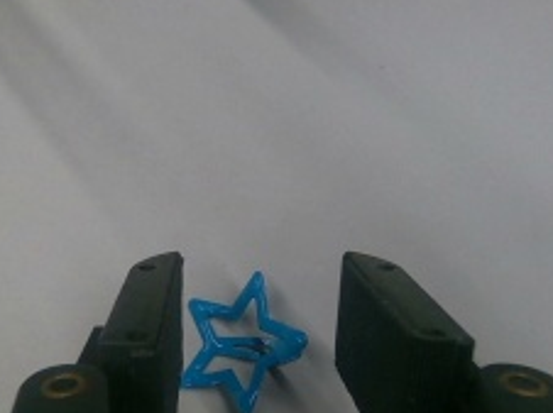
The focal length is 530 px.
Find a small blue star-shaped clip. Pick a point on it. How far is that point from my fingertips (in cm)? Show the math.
Where the fingertips would meet: pixel (246, 292), depth ≈ 11.2 cm
Small blue star-shaped clip: pixel (267, 353), depth ≈ 12.1 cm
Forward = object depth - fingertip depth = 12.1 - 11.2 = 0.9 cm
Right of the fingertips ≈ 0.5 cm
Down from the fingertips ≈ 1.4 cm
Distance = √(forward² + right² + down²) = √(0.9² + 0.5² + 1.4²) = 1.7 cm
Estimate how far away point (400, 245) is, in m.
0.128
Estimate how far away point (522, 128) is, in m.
0.136
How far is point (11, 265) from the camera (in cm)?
13.5
